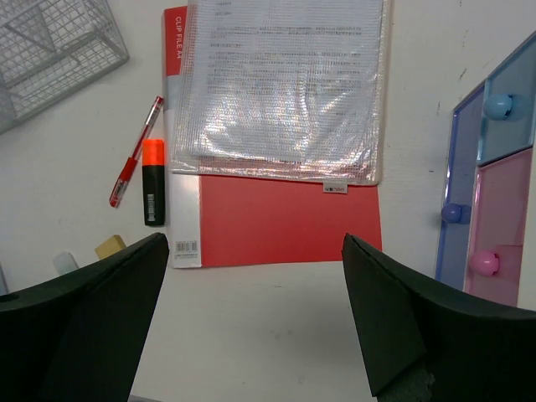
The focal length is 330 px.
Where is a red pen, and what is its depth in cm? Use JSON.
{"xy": [126, 175], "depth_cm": 41.0}
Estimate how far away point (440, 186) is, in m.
0.348
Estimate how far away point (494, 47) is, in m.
0.345
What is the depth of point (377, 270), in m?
0.104
